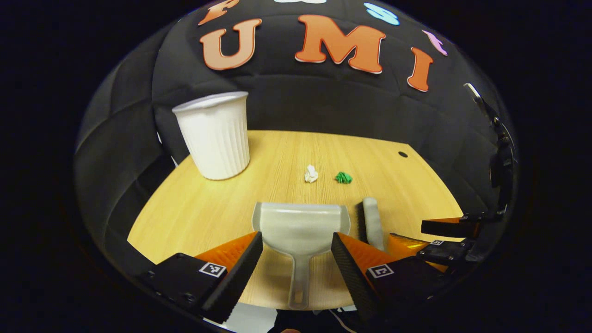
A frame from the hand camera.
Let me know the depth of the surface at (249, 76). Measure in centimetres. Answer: 43.9
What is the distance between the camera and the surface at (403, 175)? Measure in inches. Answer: 16.4
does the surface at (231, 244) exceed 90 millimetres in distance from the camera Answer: yep
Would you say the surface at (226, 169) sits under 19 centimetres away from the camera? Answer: nope
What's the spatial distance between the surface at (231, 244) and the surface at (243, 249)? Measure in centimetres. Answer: 1.5
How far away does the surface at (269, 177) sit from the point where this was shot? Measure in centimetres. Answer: 40.0
